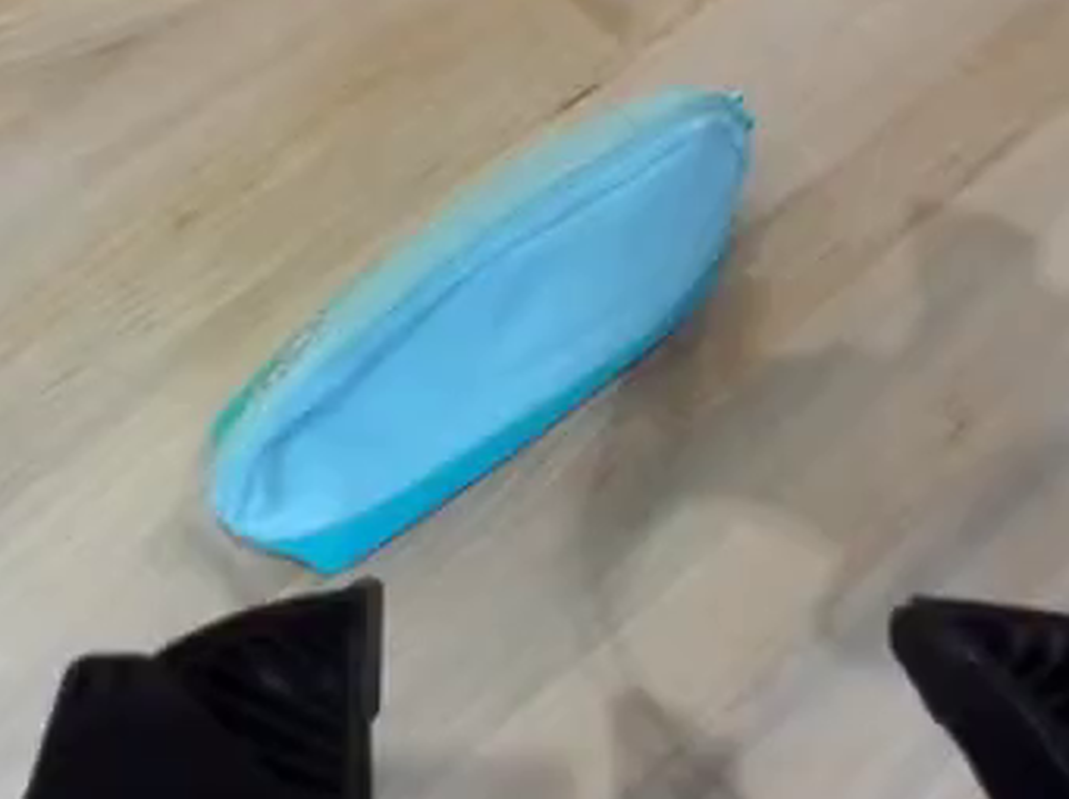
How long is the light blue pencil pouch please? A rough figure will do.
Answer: around 235 millimetres
